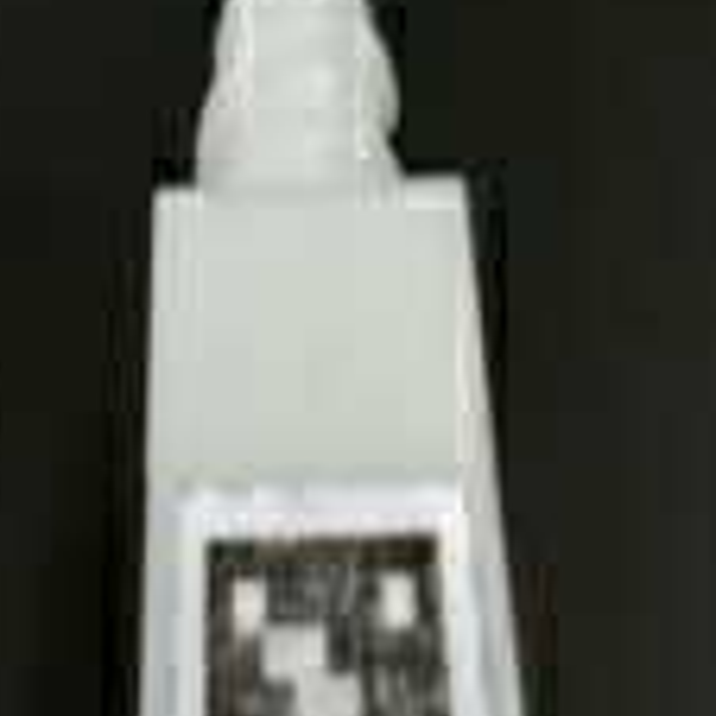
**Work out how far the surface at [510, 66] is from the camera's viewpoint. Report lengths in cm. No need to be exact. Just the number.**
15

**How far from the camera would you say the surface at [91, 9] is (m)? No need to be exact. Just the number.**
0.15

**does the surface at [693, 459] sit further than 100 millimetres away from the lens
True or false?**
True

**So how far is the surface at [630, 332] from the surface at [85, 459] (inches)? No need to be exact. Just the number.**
3

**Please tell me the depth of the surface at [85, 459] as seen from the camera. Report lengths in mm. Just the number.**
122

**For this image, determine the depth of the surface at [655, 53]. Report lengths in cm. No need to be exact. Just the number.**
15

